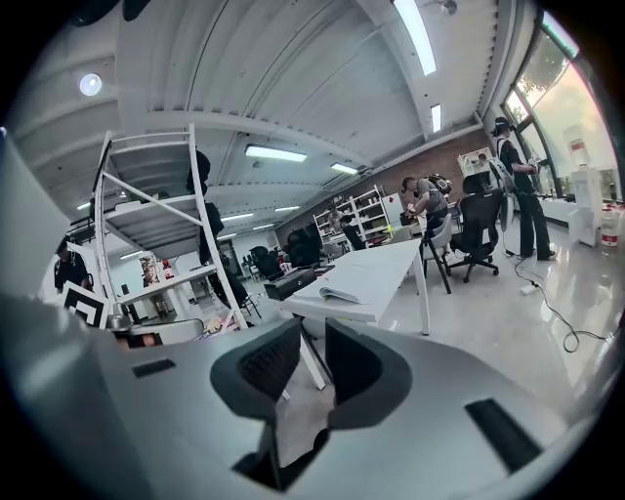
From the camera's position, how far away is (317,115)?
1.93m

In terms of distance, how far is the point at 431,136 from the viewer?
283.7cm

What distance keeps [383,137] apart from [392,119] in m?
0.67

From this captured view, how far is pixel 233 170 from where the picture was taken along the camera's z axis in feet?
8.71

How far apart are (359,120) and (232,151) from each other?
2.42 meters

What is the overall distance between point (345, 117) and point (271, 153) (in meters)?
1.48

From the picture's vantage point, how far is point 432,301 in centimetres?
125.5

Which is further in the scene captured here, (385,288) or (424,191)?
(424,191)

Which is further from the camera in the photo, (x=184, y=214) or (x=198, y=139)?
(x=198, y=139)

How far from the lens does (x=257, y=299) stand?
3.39 m

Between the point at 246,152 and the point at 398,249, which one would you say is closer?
the point at 398,249

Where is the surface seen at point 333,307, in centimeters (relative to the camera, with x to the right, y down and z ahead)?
(6.6, 18.4, 42.5)

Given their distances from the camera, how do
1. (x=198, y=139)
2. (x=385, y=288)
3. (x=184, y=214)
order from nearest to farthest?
(x=385, y=288)
(x=184, y=214)
(x=198, y=139)

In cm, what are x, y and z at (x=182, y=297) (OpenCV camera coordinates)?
(-206.0, 81.2, 183.3)

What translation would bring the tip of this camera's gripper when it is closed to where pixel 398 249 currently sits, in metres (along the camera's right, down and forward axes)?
(0.510, -0.035, 0.671)

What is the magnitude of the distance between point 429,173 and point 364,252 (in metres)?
4.27

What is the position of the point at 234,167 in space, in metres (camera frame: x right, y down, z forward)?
(-1.545, -1.594, 2.572)

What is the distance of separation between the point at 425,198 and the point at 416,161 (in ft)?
9.68

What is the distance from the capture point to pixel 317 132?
236.3 cm

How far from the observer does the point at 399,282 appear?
441 mm

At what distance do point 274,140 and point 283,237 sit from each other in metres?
4.05

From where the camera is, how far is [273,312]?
8.063 feet

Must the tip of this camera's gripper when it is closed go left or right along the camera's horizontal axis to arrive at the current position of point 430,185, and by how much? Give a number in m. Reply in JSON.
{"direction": "right", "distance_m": 1.676}

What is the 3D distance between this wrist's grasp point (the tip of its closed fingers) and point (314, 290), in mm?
494

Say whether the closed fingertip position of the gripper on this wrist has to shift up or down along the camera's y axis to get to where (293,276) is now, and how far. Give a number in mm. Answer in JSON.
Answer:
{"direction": "down", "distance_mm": 100}

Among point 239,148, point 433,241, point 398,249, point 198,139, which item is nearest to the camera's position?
point 398,249

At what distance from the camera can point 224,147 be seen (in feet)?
6.33
